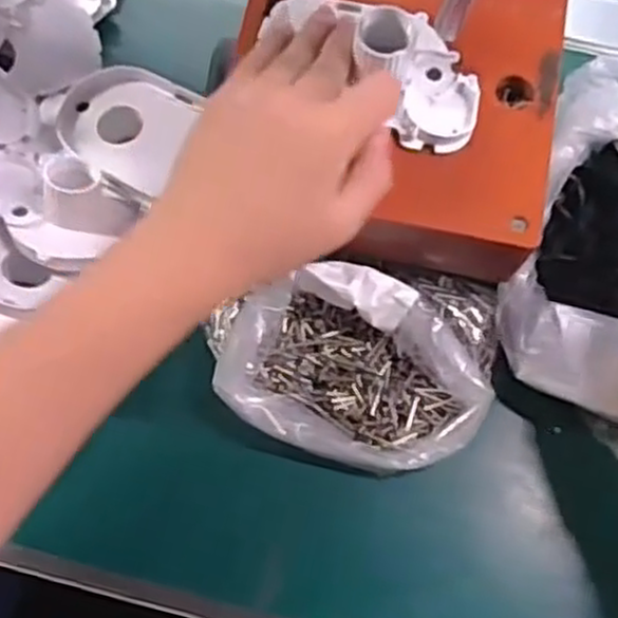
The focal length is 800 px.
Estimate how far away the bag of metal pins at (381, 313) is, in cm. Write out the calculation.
Opposite edges: (211, 384), (491, 384)
Real size ≈ 13.1 cm
Apparent size = 491 - 211 = 280 px
Distance = focal length × real size / apparent size = 800 × 13.1 / 280 = 37.4 cm
